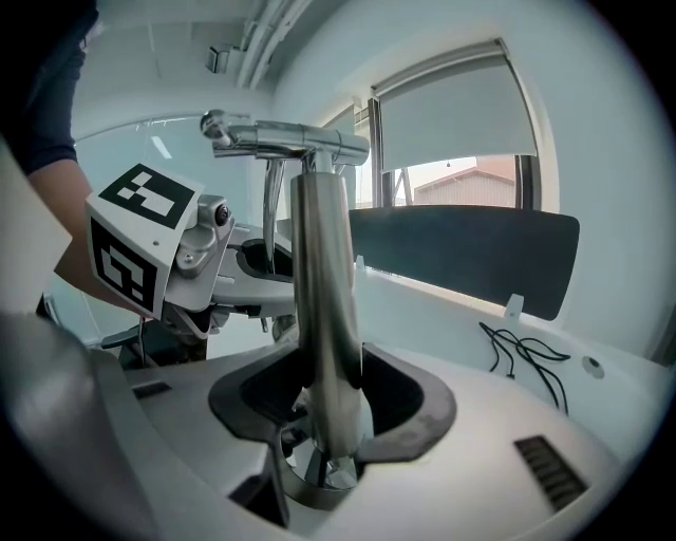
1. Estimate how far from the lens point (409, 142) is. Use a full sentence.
By my estimate, point (409, 142) is 0.598 meters from the camera.
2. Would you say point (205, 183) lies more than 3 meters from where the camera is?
no
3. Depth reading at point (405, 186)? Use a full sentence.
The camera sees point (405, 186) at a depth of 0.923 meters.
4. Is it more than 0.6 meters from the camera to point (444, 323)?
no
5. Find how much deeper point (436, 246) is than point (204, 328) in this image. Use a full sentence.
The additional distance from the camera to point (436, 246), beyond point (204, 328), is 0.307 meters.
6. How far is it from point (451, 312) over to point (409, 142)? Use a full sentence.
Taking depth into account, point (451, 312) and point (409, 142) are 0.753 meters apart.
